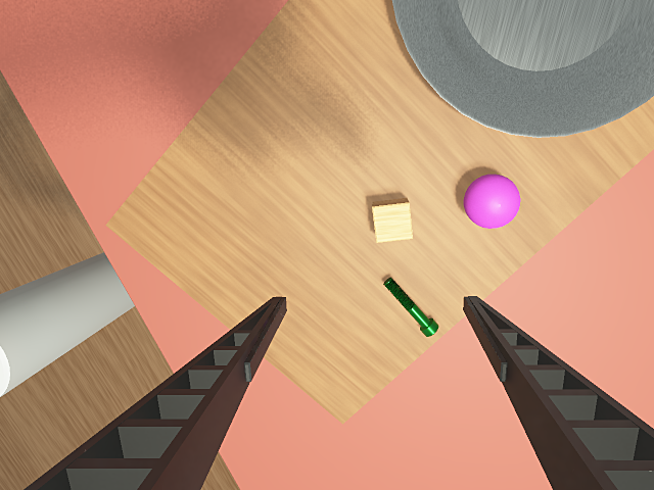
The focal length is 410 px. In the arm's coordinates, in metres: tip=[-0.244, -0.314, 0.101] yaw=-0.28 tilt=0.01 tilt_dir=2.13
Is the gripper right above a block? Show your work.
Block: pixel (392, 219)
Going straight down, the gripper lands at: (376, 214)
Error right in the picture ≈ 0.013 m
Error up in the picture ≈ -0.006 m
Picture right, in the arm's axes = (cos(yaw), sin(yaw)) = (cos(-0.28), sin(-0.28)) = (0.961, -0.276)
Picture up, in the arm's axes = (-sin(yaw), cos(yaw)) = (0.276, 0.961)
Move = error right · picture right + error up · picture up = 0.013 · (0.961, -0.276) + (-0.006) · (0.276, 0.961) = (0.011, -0.009) m
New position = tip + move = (-0.244, -0.314) + (0.011, -0.009) = (-0.233, -0.323) m
Length of the move = √(0.011² + (-0.009)²) = 0.014 m
Lined up (within 0.02 m)? 0.014 < 0.02, so yes
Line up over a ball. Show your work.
Ball: pixel (492, 201)
Going straight down, the gripper lands at: (376, 214)
Error right in the picture ≈ 0.085 m
Error up in the picture ≈ 0.011 m
Picture right, in the arm's axes = (cos(yaw), sin(yaw)) = (cos(-0.28), sin(-0.28)) = (0.961, -0.276)
Picture up, in the arm's axes = (-sin(yaw), cos(yaw)) = (0.276, 0.961)
Move = error right · picture right + error up · picture up = 0.085 · (0.961, -0.276) + 0.011 · (0.276, 0.961) = (0.085, -0.013) m
New position = tip + move = (-0.244, -0.314) + (0.085, -0.013) = (-0.159, -0.327) m
Length of the move = √(0.085² + (-0.013)²) = 0.086 m
Lined up already (within 0.02 m)? 0.086 ≥ 0.02, so no
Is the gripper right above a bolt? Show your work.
Bolt: pixel (412, 308)
Going straight down, the gripper lands at: (376, 214)
Error right in the picture ≈ 0.031 m
Error up in the picture ≈ -0.087 m
Picture right, in the arm's axes = (cos(yaw), sin(yaw)) = (cos(-0.28), sin(-0.28)) = (0.961, -0.276)
Picture up, in the arm's axes = (-sin(yaw), cos(yaw)) = (0.276, 0.961)
Move = error right · picture right + error up · picture up = 0.031 · (0.961, -0.276) + (-0.087) · (0.276, 0.961) = (0.006, -0.092) m
New position = tip + move = (-0.244, -0.314) + (0.006, -0.092) = (-0.238, -0.406) m
Length of the move = √(0.006² + (-0.092)²) = 0.092 m
Lined up (within 0.02 m)? 0.092 ≥ 0.02, so no
